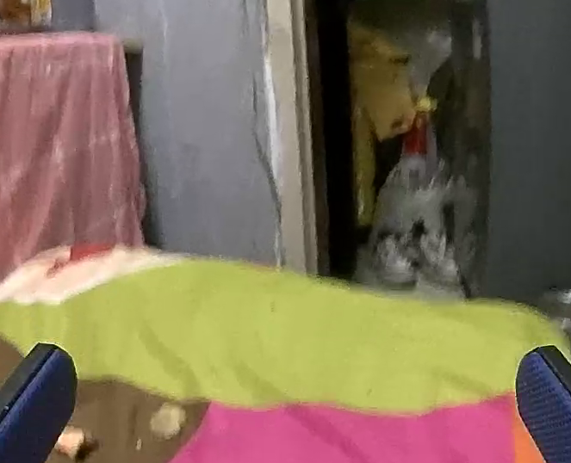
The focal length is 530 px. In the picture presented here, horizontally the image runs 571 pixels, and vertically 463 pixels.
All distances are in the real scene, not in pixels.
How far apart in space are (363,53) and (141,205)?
41.78 inches

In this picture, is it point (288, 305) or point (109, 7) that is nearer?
point (288, 305)

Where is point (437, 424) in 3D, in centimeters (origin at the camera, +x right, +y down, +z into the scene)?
(7.5, 9.7, 24.4)

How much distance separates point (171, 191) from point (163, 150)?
7.0cm

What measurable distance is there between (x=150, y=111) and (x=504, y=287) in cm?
85.8

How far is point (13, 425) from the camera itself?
8.2cm

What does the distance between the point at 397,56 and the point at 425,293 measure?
755 millimetres

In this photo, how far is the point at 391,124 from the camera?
165.4 centimetres

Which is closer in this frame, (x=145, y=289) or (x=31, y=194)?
(x=145, y=289)

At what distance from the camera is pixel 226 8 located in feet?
2.434

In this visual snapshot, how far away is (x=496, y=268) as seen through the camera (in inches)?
44.80

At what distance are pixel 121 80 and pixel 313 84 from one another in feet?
1.019

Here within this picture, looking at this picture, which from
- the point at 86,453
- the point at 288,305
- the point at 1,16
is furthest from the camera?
the point at 1,16

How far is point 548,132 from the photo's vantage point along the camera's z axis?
101.5cm

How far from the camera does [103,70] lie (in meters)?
0.676

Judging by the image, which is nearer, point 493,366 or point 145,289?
point 493,366

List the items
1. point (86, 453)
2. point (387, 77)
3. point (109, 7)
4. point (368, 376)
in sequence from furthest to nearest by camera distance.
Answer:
point (387, 77) → point (109, 7) → point (368, 376) → point (86, 453)

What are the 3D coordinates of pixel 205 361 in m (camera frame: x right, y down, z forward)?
(-0.051, 0.084, 0.332)

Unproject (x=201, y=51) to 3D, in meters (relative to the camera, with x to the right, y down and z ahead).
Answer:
(-0.130, -0.275, 0.771)

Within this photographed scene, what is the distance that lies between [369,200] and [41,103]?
51.16 inches

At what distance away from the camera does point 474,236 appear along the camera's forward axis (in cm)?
127.1

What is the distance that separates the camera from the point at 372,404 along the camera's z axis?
0.897ft

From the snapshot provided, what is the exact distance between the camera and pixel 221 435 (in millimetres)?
268
